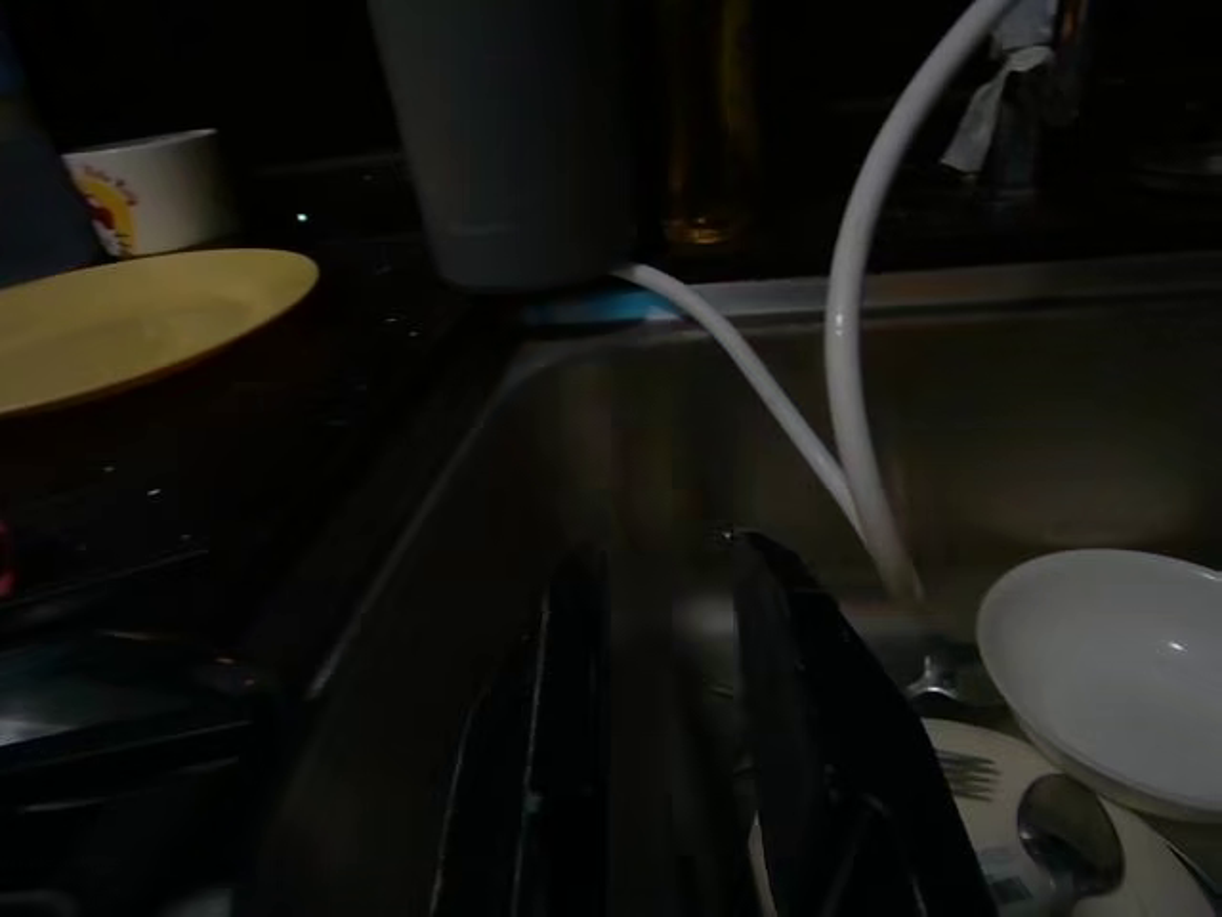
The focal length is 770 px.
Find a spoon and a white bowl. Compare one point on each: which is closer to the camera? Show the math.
Spoon: pixel (1066, 831), depth: about 31.0 cm
White bowl: pixel (1100, 640), depth: about 35.5 cm
Compare the depths: 31.0 < 35.5
Closer: spoon
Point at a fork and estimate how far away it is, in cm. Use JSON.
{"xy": [974, 774], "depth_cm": 33.7}
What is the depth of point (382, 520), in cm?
24.7
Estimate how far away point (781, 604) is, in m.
0.086
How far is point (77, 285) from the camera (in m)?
0.425
